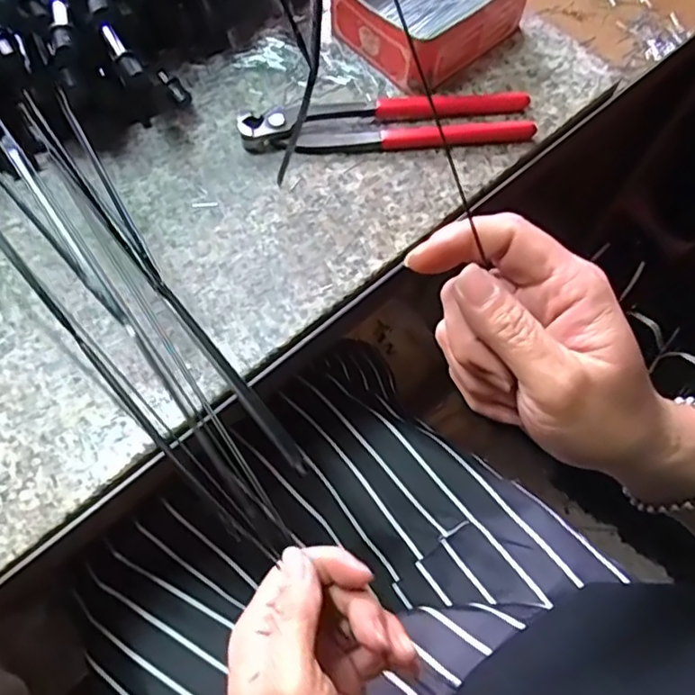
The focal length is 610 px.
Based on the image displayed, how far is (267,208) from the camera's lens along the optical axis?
0.40m

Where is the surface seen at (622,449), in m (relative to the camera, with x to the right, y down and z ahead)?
(0.105, 0.039, 0.235)

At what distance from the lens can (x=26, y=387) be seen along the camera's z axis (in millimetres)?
348

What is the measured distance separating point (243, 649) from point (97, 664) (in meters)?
0.23

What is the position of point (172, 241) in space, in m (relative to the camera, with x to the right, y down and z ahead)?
(-0.110, -0.067, 0.386)

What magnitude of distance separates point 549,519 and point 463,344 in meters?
0.25

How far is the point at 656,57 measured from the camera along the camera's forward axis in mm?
486

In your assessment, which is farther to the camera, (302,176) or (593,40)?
(593,40)

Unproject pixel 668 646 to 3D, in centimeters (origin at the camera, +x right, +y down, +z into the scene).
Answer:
(14.4, 13.4, 27.4)

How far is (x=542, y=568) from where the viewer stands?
1.371 feet

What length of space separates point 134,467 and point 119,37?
24.9cm

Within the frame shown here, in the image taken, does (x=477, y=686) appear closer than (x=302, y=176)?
Yes

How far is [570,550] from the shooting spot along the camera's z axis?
0.42 m

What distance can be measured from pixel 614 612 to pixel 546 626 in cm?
4.2

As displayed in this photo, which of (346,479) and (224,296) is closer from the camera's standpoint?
(224,296)

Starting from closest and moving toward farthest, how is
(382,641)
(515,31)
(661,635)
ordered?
(382,641), (661,635), (515,31)

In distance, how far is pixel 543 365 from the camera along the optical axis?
0.726 ft

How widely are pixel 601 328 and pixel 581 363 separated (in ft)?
0.05

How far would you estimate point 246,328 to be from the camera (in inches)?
14.34

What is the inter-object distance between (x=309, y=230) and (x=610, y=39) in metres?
0.31

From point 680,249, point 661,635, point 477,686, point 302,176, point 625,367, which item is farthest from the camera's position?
point 680,249

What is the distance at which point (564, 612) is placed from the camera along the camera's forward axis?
353 mm

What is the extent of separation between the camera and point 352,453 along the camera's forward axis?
1.531ft
